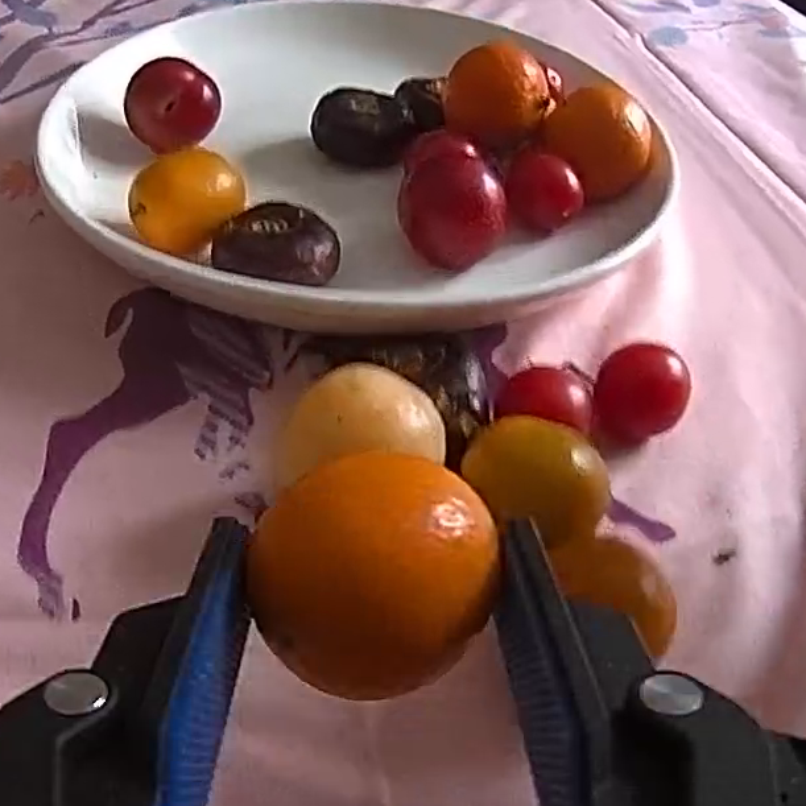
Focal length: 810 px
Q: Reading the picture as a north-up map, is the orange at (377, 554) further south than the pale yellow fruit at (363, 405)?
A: yes
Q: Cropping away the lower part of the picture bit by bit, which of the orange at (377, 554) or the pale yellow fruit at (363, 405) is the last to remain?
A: the pale yellow fruit
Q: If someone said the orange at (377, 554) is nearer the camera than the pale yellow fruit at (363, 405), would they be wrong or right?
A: right
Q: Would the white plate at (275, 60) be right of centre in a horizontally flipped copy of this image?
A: yes
